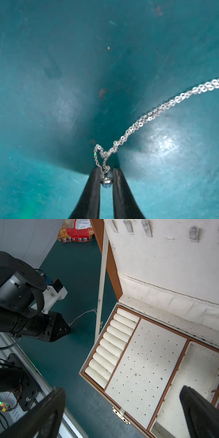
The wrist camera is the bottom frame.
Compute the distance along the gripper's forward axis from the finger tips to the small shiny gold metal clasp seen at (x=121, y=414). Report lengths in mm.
59 millimetres ahead.

